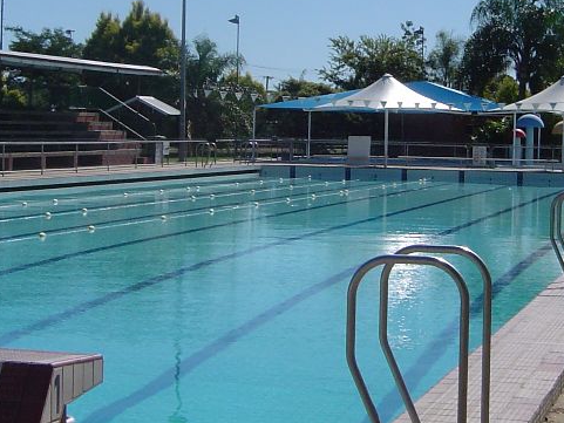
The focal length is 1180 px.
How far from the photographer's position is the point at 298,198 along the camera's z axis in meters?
25.8

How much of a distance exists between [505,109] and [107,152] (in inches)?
492

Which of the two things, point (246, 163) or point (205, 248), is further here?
point (246, 163)

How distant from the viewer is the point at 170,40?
60.5 metres

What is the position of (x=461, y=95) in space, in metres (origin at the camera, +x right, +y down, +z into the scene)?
(6.09, -3.94, 39.74)

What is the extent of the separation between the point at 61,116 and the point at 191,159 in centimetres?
424

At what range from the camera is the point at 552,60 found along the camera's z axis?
49373 millimetres

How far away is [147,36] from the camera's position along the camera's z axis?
199 feet

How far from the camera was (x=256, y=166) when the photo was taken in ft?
112

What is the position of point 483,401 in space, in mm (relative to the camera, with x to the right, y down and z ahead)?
(887, 834, 5188)

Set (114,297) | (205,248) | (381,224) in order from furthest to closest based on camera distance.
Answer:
(381,224), (205,248), (114,297)

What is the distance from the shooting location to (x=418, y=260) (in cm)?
486

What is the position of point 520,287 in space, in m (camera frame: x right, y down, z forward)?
(2.55, 0.82, 12.60)

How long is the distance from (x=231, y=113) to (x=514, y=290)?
124 ft

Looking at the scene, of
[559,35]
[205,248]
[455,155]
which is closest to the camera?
[205,248]

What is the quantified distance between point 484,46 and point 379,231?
33.3 m

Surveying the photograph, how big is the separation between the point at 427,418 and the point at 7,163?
892 inches

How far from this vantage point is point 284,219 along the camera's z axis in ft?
67.5

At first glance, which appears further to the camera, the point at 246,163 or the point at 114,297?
the point at 246,163

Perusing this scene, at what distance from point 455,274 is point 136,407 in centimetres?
346

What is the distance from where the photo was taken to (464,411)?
15.4 feet

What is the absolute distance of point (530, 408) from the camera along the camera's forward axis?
18.7ft
